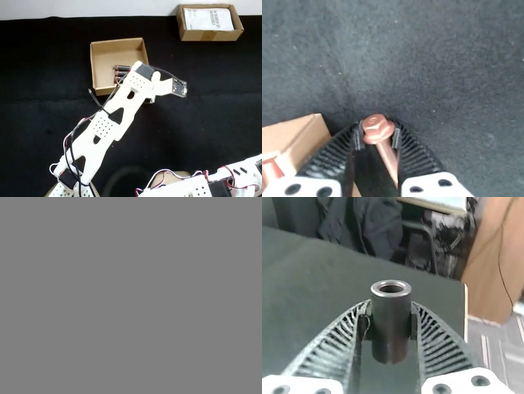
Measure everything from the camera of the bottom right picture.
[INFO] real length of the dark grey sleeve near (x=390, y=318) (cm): 4.1
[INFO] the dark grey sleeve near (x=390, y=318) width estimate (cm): 1.9
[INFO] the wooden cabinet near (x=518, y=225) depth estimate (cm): 106.4
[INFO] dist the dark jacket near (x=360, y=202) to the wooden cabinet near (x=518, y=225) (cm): 68.2
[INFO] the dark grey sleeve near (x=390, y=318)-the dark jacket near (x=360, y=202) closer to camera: dark grey sleeve
